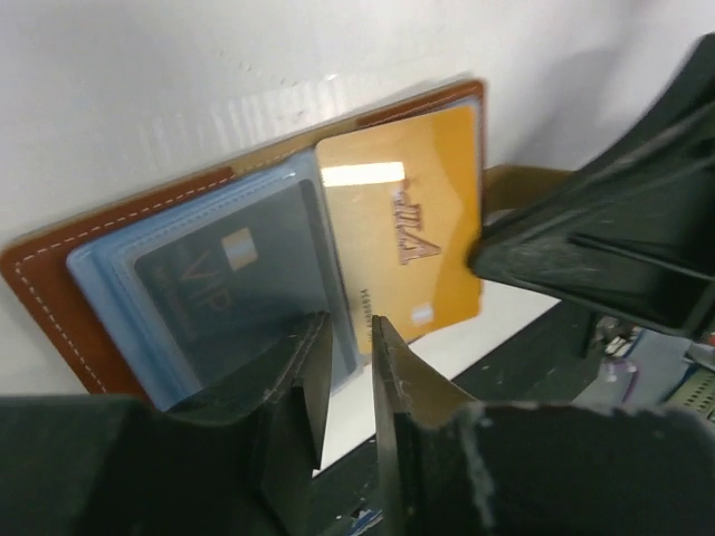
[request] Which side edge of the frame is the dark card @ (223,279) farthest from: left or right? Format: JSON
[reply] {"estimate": "right"}
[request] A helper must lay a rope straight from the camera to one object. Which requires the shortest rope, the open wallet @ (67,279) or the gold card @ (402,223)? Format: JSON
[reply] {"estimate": "the open wallet"}
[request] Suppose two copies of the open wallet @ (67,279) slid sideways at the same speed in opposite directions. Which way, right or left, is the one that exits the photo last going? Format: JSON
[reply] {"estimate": "right"}
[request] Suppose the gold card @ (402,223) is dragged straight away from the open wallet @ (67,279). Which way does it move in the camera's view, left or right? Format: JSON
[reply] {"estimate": "right"}
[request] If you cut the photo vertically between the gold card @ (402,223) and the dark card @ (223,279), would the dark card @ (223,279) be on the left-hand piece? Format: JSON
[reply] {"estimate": "yes"}
